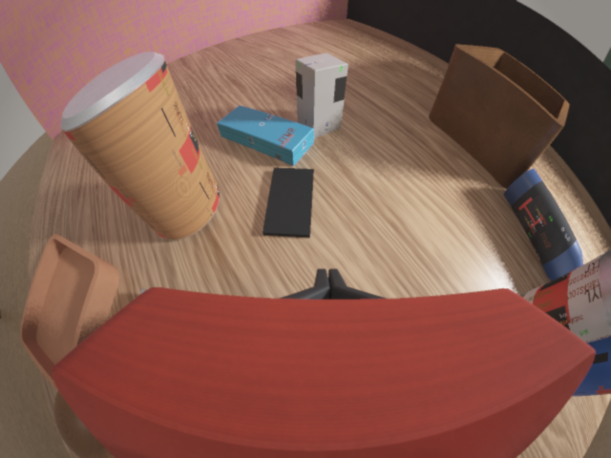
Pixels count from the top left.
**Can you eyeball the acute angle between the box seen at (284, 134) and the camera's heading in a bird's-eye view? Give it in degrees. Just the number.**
58

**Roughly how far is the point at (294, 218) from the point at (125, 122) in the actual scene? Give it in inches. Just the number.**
4.9

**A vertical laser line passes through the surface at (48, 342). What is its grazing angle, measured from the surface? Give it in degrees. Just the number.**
90

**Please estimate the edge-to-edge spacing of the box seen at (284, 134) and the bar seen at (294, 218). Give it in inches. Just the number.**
0.2

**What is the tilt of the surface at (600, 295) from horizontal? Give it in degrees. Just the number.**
89

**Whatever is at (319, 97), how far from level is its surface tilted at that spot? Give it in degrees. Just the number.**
90

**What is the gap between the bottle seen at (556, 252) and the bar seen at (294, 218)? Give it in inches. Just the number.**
7.4

